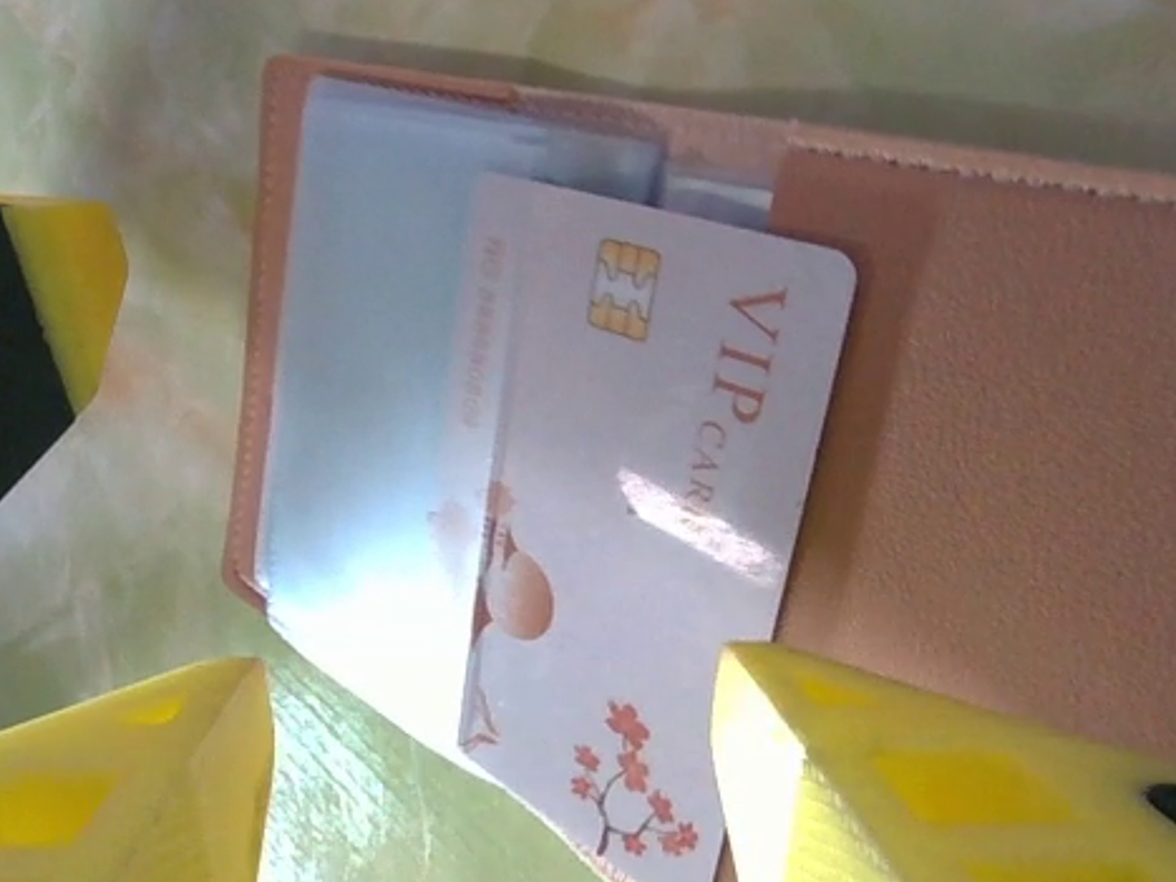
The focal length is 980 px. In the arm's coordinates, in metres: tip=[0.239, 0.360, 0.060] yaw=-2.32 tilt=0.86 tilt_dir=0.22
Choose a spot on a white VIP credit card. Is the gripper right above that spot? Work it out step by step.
White VIP credit card: at (655, 512)
Going straight down, the gripper lands at: (712, 601)
Offset right in the image ≈ -0.008 m
Offset up in the image ≈ 0.010 m
Image right, in the arm's axes = (cos(yaw), sin(yaw)) = (cos(-2.32), sin(-2.32)) = (-0.681, -0.732)
Image up, in the arm's axes = (-sin(yaw), cos(yaw)) = (0.732, -0.681)
Move = offset right × image right + offset up × image up = -0.008 × (-0.681, -0.732) + 0.010 × (0.732, -0.681) = (0.013, -0.001) m
Goal = tip + move = (0.239, 0.360) + (0.013, -0.001) = (0.252, 0.359) m
Length of the move = √(0.013² + (-0.001)²) = 0.013 m
Lined up (within 0.02 m)? 0.013 < 0.02, so yes
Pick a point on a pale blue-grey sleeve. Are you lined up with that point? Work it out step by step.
Pale blue-grey sleeve: at (366, 338)
Going straight down, the gripper lands at: (712, 601)
Offset right in the image ≈ -0.065 m
Offset up in the image ≈ 0.033 m
Image right, in the arm's axes = (cos(yaw), sin(yaw)) = (cos(-2.32), sin(-2.32)) = (-0.681, -0.732)
Image up, in the arm's axes = (-sin(yaw), cos(yaw)) = (0.732, -0.681)
Move = offset right × image right + offset up × image up = -0.065 × (-0.681, -0.732) + 0.033 × (0.732, -0.681) = (0.068, 0.025) m
Goal = tip + move = (0.239, 0.360) + (0.068, 0.025) = (0.307, 0.385) m
Length of the move = √(0.068² + 0.025²) = 0.072 m
Lined up (within 0.02 m)? 0.072 ≥ 0.02, so no
